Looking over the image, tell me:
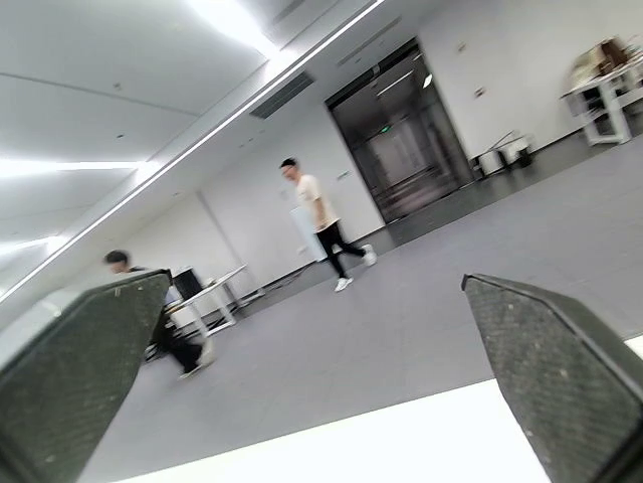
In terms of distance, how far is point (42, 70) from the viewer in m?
1.970

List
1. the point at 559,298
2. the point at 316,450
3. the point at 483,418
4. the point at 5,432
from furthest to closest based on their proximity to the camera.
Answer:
the point at 316,450
the point at 483,418
the point at 559,298
the point at 5,432

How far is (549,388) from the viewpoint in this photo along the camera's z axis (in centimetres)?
6.1

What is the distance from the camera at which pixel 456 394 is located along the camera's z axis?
1.252ft

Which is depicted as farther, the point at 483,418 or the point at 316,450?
the point at 316,450

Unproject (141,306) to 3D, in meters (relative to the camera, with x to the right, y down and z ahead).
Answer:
(-0.045, 0.012, 0.076)

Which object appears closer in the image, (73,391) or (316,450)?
(73,391)

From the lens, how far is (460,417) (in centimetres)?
34.9

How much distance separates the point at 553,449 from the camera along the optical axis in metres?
0.060

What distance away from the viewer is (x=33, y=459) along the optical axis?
0.047 meters

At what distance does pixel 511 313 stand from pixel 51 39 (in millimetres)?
2787

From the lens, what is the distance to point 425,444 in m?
0.340

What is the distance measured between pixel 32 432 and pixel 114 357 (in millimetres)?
21

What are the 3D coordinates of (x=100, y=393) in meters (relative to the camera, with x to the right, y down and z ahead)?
(-0.045, 0.028, 0.063)

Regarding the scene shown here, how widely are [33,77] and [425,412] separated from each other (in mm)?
2938

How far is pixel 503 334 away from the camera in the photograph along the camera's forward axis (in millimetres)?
75

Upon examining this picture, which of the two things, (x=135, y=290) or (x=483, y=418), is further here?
(x=483, y=418)

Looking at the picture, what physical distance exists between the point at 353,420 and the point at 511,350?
414 mm

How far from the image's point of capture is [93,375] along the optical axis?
6.1cm

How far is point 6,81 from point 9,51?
9.43 inches

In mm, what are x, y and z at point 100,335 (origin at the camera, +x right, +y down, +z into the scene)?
(-45, 16, 62)

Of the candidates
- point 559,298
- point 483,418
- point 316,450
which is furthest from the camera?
point 316,450

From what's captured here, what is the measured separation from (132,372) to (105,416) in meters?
0.011
